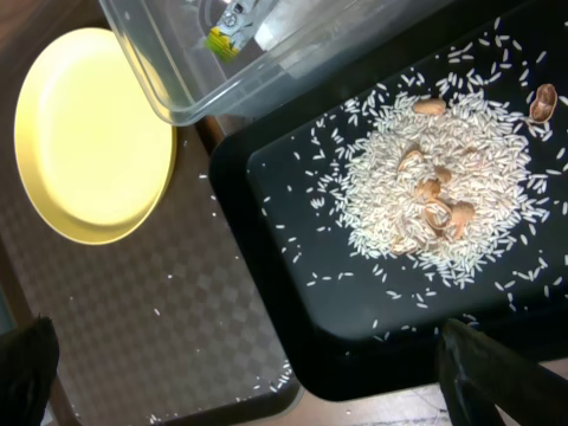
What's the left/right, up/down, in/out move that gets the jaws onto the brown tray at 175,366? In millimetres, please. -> Left: 60 millimetres; down: 196 millimetres; forward: 181 millimetres
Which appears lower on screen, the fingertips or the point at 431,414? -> The point at 431,414
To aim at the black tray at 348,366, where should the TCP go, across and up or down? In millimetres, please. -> Right: 75 millimetres; down: 140 millimetres
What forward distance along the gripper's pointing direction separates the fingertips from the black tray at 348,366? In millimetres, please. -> 129 millimetres
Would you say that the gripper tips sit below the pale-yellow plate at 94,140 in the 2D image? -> Yes
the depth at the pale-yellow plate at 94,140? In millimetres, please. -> 351 millimetres
